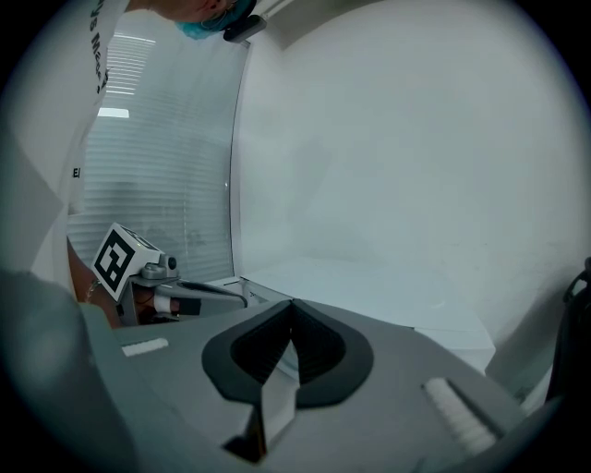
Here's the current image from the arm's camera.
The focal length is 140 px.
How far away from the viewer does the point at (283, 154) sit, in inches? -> ~24.7 in
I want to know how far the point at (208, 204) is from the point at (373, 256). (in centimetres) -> ~60.4 cm
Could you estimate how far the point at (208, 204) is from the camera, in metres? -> ~0.447 m
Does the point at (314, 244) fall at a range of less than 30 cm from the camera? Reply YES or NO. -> NO
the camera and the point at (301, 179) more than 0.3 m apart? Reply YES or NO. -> YES
